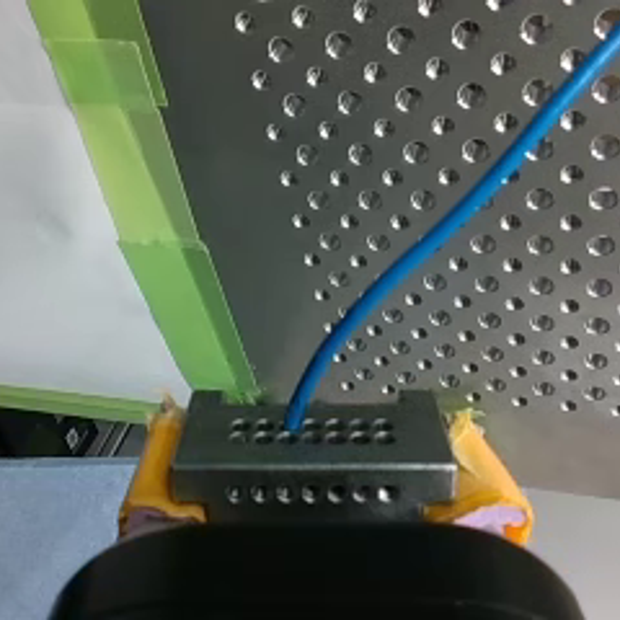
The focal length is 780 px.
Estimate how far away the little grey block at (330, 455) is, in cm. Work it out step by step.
Actual size ≈ 3.9 cm
Edge pixels: (176, 455), (450, 455)
Apparent size = 450 − 176 = 274 px
Depth = focal length × actual size ÷ apparent size = 780 × 3.9 ÷ 274 = 11.1 cm
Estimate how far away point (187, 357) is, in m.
0.402
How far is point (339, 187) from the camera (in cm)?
29.0
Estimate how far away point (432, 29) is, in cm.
23.6
